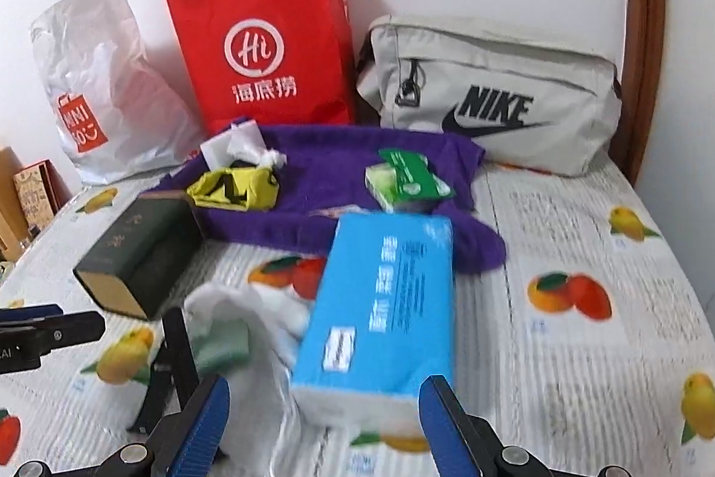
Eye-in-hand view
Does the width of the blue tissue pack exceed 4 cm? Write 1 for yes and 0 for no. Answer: 1
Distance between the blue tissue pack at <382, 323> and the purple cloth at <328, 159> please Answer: About 32.1 cm, straight-line.
